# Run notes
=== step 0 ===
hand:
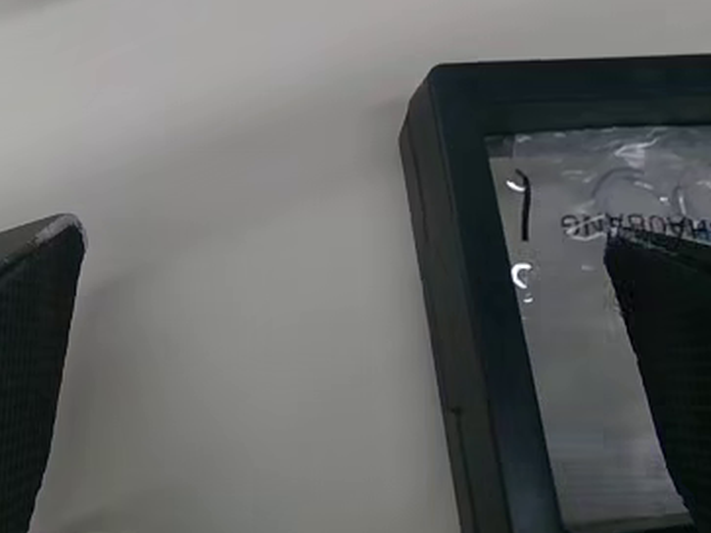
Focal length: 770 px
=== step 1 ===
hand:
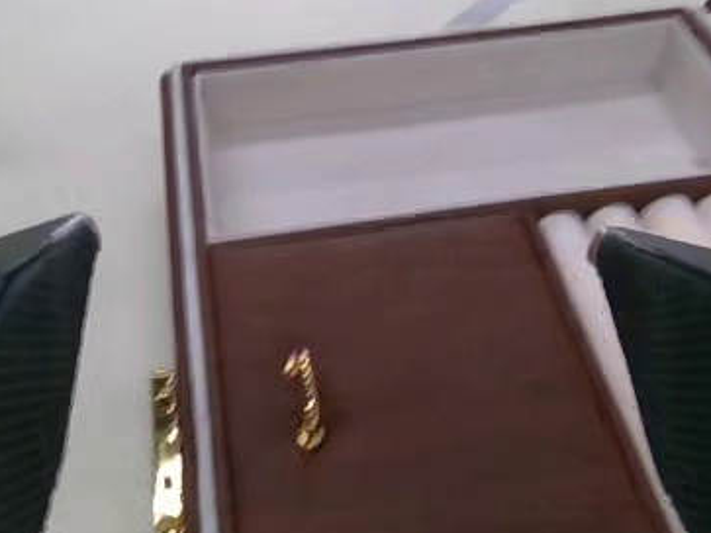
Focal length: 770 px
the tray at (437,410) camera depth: 156 mm
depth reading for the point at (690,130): 239 mm
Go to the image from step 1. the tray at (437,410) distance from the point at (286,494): 34 mm
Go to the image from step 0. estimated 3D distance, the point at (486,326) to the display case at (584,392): 20 mm
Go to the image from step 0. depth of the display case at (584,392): 110 mm
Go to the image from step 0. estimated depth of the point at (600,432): 108 mm
